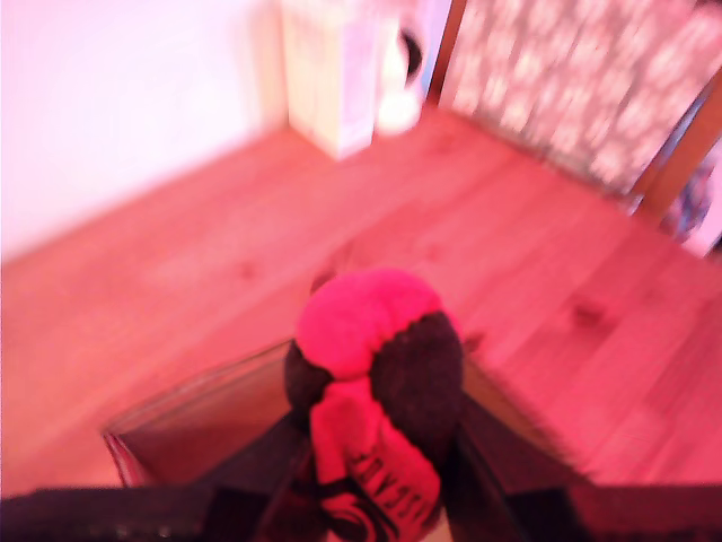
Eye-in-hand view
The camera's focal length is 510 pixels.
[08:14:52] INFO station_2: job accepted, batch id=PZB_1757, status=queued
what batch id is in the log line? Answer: PZB_1757
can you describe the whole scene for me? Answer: a gripper is holding a soft red and black item with a container below it, on a wood-look floor. in the blurry background there's a white wall, a pale upright box with a rounded white thing beside it, and a panel with a pale pattern. everything has a strong pink tint.
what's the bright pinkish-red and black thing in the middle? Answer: it's a soft, bunched-up fabric item with dark lettering on it, though i can't tell exactly what it is.
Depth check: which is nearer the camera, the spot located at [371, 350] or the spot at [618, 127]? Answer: the spot located at [371, 350]
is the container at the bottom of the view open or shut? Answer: it's open at the top.
